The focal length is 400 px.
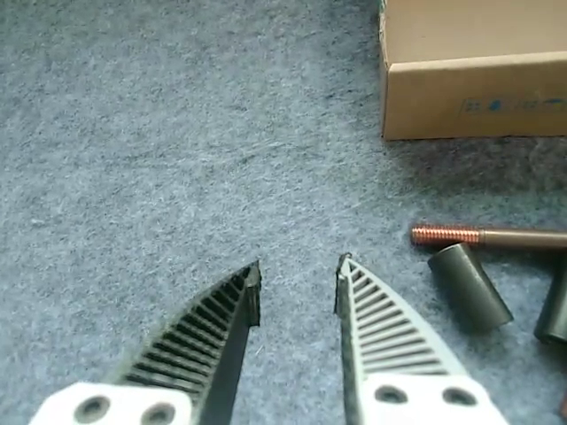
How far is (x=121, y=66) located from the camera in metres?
0.266

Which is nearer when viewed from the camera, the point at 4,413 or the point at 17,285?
the point at 4,413

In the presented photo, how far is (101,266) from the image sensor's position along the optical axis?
20.9 centimetres

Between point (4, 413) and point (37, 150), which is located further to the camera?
point (37, 150)

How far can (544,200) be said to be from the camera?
0.177 meters

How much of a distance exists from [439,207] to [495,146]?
0.042m

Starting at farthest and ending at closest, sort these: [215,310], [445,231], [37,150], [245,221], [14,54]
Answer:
1. [14,54]
2. [37,150]
3. [245,221]
4. [445,231]
5. [215,310]

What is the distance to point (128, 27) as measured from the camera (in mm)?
281

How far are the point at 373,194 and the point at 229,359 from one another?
120 millimetres

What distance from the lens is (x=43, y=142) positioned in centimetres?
25.3

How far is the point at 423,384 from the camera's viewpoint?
0.077 meters

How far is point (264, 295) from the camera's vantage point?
185mm

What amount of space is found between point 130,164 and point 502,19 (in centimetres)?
22.2

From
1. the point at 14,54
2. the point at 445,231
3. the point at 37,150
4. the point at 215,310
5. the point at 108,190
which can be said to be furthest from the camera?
the point at 14,54

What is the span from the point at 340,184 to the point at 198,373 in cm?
13.2

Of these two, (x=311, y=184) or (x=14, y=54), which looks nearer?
(x=311, y=184)

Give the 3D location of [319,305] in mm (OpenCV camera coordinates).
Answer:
(16, 41, 178)

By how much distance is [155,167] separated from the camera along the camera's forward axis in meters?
0.228

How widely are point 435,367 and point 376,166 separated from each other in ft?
0.425

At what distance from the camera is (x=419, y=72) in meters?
0.154

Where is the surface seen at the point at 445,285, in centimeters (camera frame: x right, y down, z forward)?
(6.5, 2.9, 16.2)

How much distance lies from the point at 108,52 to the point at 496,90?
24.2 cm

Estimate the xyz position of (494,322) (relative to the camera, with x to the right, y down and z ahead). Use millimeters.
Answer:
(78, 41, 149)
